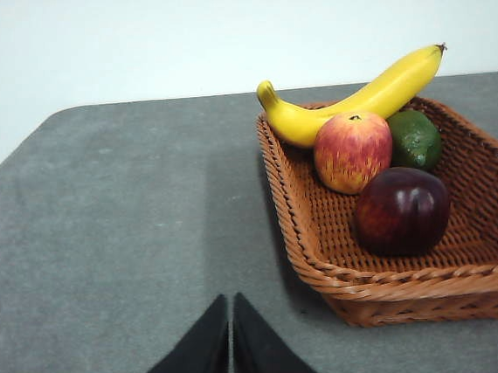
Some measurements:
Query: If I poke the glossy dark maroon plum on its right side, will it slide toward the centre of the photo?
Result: yes
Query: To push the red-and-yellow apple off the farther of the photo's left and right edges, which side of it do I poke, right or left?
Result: right
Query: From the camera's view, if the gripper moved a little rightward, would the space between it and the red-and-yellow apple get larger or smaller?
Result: smaller
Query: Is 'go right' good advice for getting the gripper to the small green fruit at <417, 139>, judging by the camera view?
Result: yes
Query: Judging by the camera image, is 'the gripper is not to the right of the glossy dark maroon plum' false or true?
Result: true
